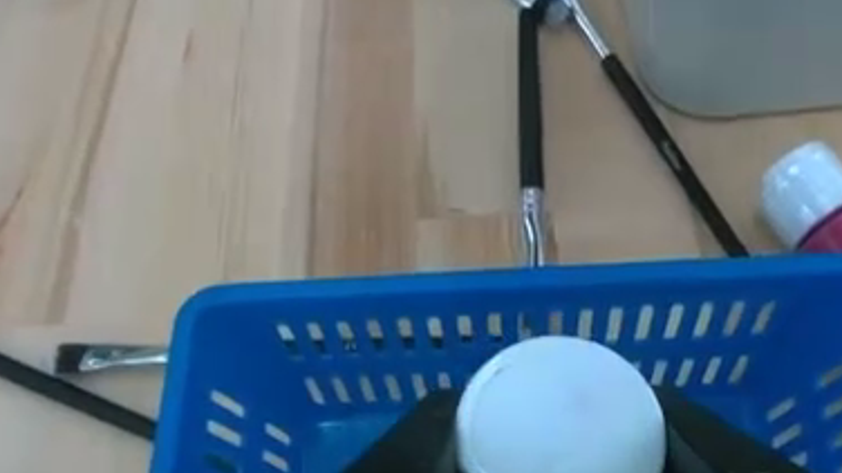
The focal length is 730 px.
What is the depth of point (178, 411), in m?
0.148
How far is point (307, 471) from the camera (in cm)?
19.5
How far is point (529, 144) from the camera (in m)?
0.242
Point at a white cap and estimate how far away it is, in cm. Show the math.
Location: (811, 187)
Edges: (767, 218), (841, 164)
Size in the image = sqrt((841 - 767)^2 + (218 - 164)^2) = 92 px
True size ≈ 2.5 cm
Distance = focal length * true size / size in the image = 730 * 2.5 / 92 = 19.8 cm
